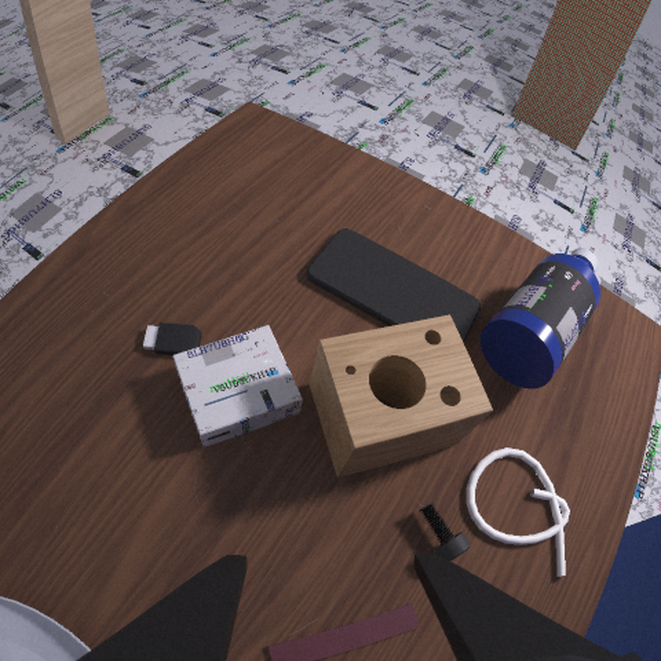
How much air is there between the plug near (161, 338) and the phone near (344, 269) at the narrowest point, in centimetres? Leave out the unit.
10.1
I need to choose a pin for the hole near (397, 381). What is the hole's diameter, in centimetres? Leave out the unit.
3.7
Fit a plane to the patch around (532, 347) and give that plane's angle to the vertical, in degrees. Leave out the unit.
0
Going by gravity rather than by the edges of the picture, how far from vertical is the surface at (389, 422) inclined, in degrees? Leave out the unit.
90
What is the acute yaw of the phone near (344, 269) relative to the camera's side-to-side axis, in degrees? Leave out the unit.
31
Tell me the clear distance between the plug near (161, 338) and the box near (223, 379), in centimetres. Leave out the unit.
0.8
